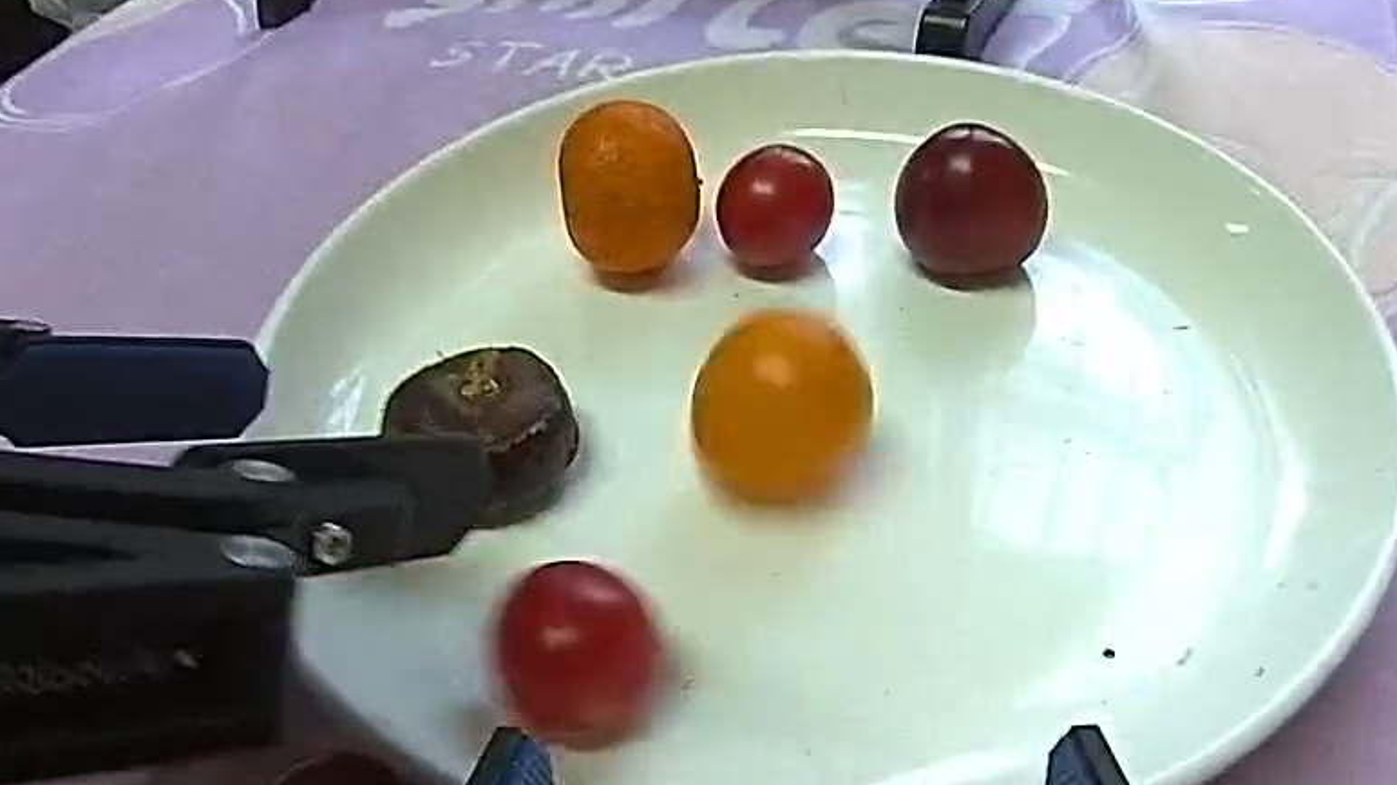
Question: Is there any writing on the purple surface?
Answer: Yes, there is.

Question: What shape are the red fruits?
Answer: They are round, like small balls.

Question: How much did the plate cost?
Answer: I can't tell the plate's price from the photo.

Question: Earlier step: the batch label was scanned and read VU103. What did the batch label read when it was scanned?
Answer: The batch label read VU103.

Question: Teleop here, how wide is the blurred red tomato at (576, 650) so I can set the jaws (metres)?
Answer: 0.029 metres

